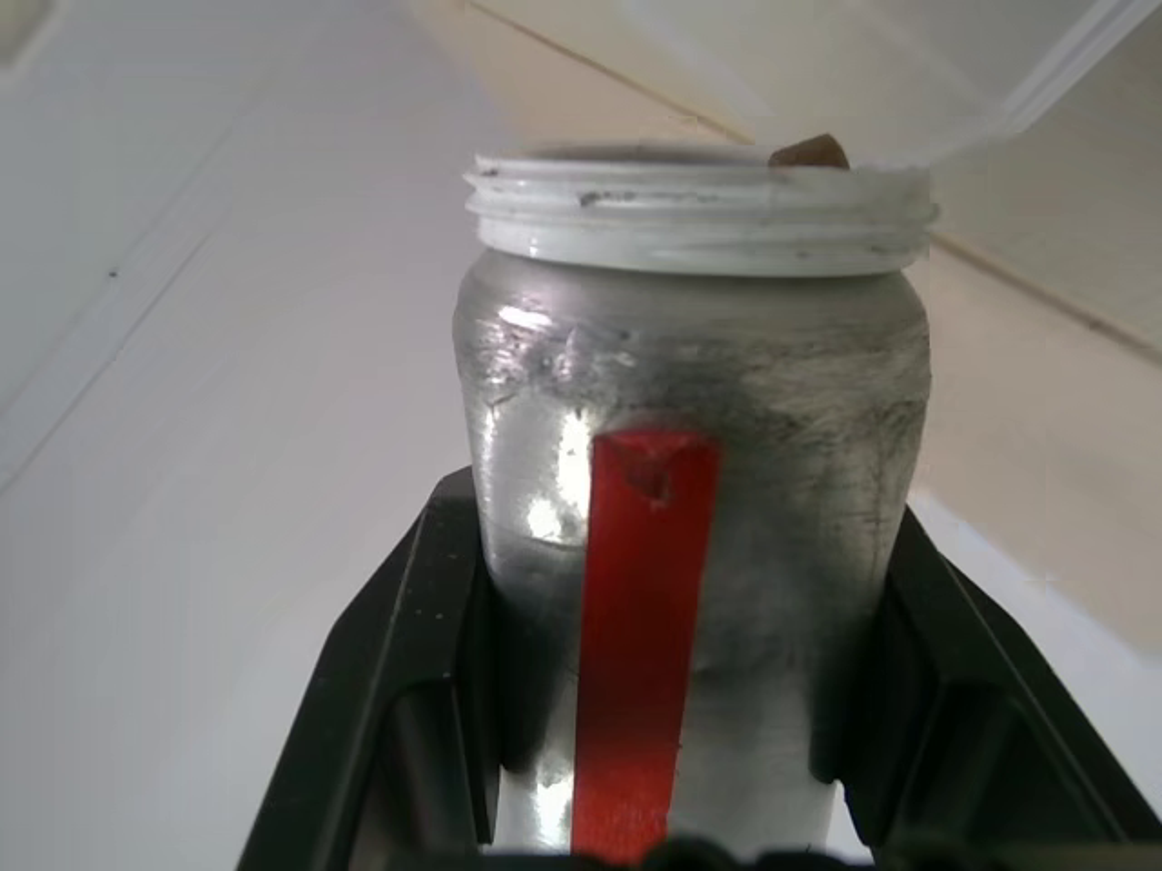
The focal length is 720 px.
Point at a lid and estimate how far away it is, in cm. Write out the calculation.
Location: (676, 209)
Endpoints: (473, 195), (926, 229)
Span in pixels = sqrt((926 - 473)^2 + (229 - 195)^2) = 454 px
True span: about 3.8 cm
Depth = focal length * true span / span in pixels = 720 * 3.8 / 454 = 6.0 cm
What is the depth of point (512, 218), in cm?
6.0
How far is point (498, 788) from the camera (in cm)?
7.3
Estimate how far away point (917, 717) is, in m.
0.06
